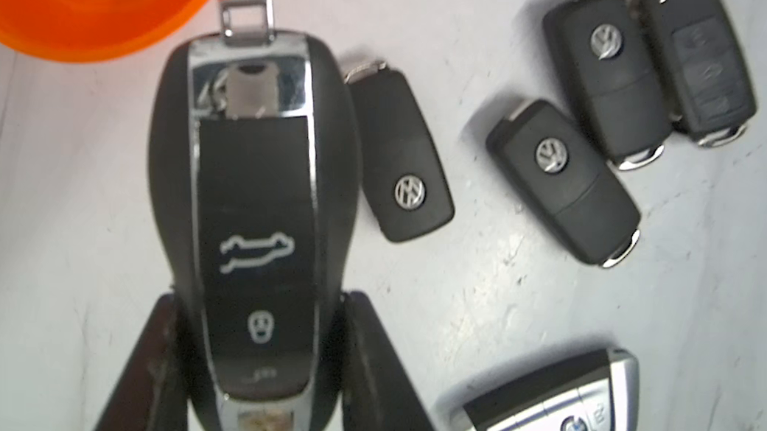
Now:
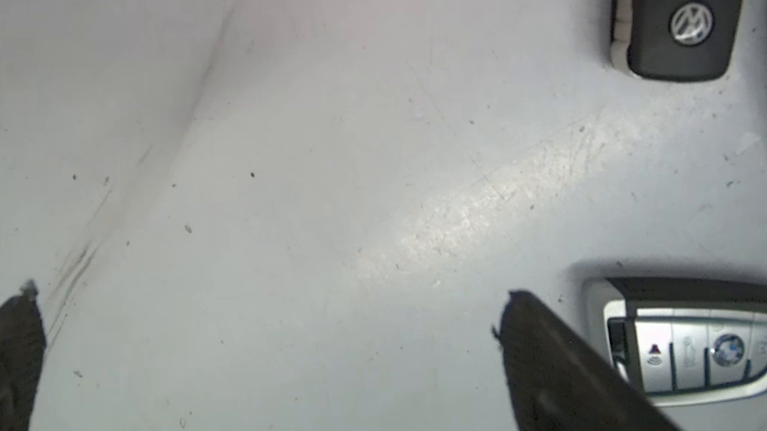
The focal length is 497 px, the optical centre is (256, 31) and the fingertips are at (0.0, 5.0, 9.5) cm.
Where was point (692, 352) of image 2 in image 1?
out of view
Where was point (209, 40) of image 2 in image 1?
[76, 348]
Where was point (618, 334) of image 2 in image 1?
out of view
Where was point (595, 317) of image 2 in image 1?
out of view
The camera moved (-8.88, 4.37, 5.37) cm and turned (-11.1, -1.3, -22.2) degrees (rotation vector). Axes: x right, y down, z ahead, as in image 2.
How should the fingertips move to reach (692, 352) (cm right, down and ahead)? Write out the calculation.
In image 1: out of view, so can't triangulate
Estimated depth ≈ 16.9 cm
Right of the camera ≈ 14.9 cm
Down from the camera ≈ 10.3 cm
From the fingertips = (right, down, depth) - fingertips = (14.9, 10.3, 16.9) - (0.0, 5.0, 9.5) = (14.9, 5.3, 7.4) cm
Is that point where the fingertips would close? no
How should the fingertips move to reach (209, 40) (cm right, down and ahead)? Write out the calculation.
In image 1: (76, 348)
Lens distortion: small
Without the rotation = (76, 348) rotated by (11.1, 1.3, 22.2) degrees = (23, 148)
Shift in x = 23 - 209 = -186 px
Pixels from centre = 23 - 256 = -233 px
Depth = (focal length × move right - pixels from centre × move ahead) / shift = (497 × (-8.88) - (-233) × 5.37) / (-186) = (-4413.36 - (-1251.21)) / (-186) = -3162.15 / (-186) = 17.0 cm
Right of the camera = (x - centre x) × depth / focal length = (209 - 256) × 17.0 / 497 = -1.6 cm
Down from the camera = (y - centre y) × depth / focal length = (40 - 31) × 17.0 / 497 = 0.3 cm
From the fingertips = (right, down, depth) - fingertips = (-1.6, 0.3, 17.0) - (0.0, 5.0, 9.5) = (-1.6, -4.7, 7.5) cm
Is that point where the fingertips would close? no
